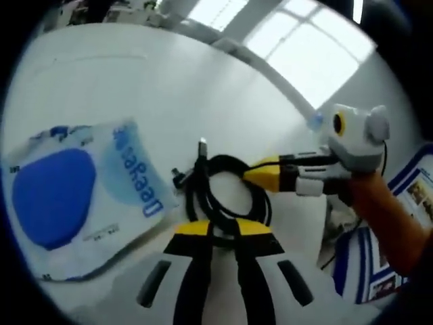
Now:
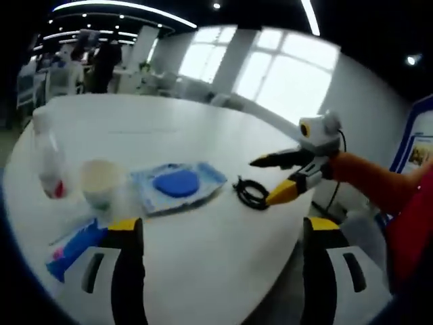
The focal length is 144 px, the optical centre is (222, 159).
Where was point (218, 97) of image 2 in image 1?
[224, 39]
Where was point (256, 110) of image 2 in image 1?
[265, 70]
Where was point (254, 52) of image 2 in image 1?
[279, 12]
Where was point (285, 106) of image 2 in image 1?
[298, 75]
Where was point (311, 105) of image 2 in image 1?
[327, 88]
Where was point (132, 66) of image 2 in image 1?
[139, 6]
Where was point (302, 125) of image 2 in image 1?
moved
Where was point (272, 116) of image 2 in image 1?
[282, 81]
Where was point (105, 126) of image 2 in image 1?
out of view
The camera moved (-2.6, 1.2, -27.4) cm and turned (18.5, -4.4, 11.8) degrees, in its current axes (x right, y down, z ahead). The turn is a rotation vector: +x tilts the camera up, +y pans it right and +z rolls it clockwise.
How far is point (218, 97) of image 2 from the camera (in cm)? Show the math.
Same point in image 1: (224, 39)
Lens distortion: too large to triangulate
Depth ≈ 141.4 cm
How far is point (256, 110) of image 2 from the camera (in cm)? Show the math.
Same point in image 1: (265, 70)
Lens distortion: too large to triangulate
Depth ≈ 257.2 cm
